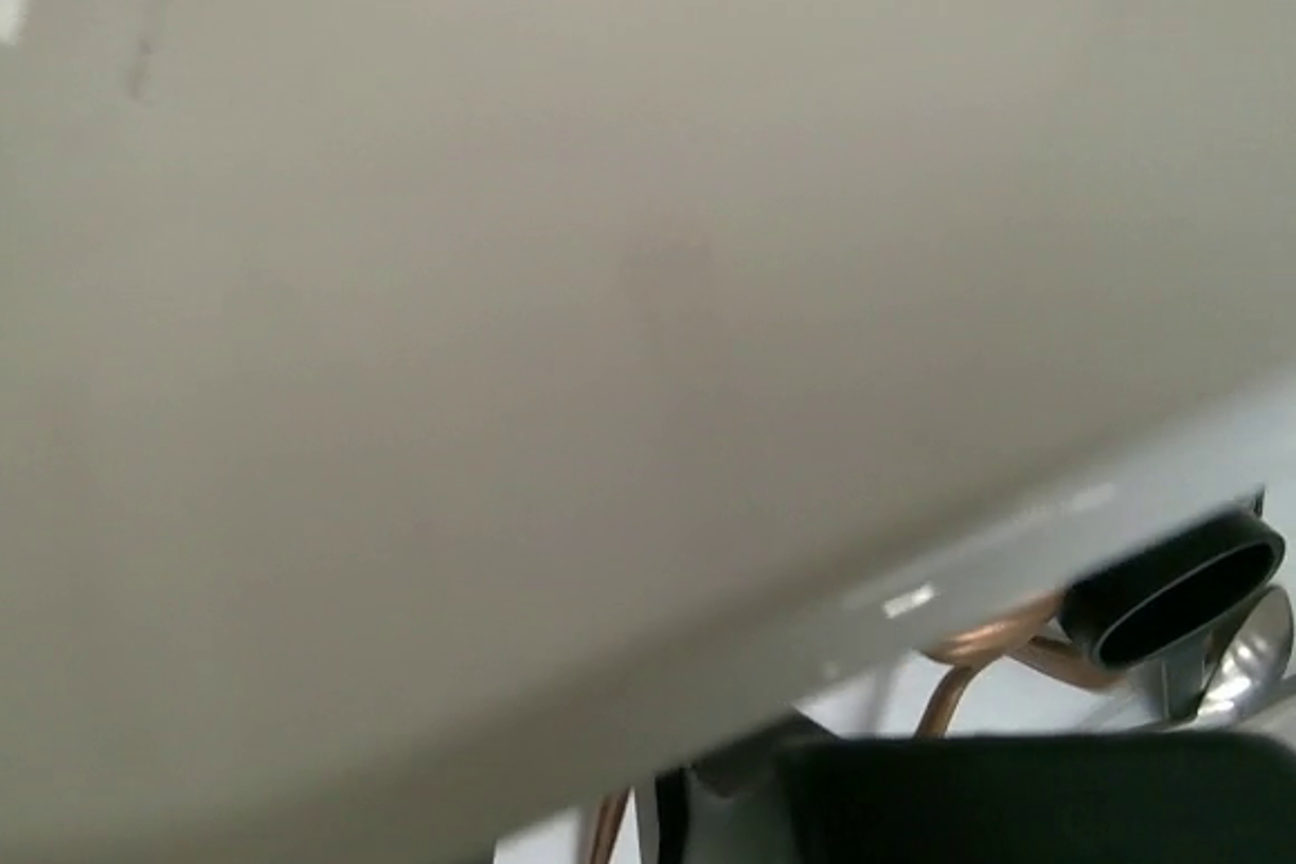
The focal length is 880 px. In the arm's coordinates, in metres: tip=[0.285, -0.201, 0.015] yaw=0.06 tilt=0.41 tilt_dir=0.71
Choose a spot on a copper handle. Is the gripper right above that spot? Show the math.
Copper handle: pixel (602, 853)
Spot straight below the gripper: (523, 506)
Error right in the picture ≈ 0.010 m
Error up in the picture ≈ -0.103 m
Picture right, in the arm's axes = (cos(yaw), sin(yaw)) = (cos(0.06), sin(0.06)) = (0.998, 0.060)
Picture up, in the arm's axes = (-sin(yaw), cos(yaw)) = (-0.060, 0.998)
Move = error right * picture right + error up * picture up = 0.010 * (0.998, 0.060) + (-0.103) * (-0.060, 0.998) = (0.016, -0.102) m
Target = tip + move = (0.285, -0.201) + (0.016, -0.102) = (0.301, -0.303) m
Distance to move = sqrt(0.016^2 + (-0.102)^2) = 0.103 m
Lined up (within 0.02 m)? 0.103 >= 0.02, so no
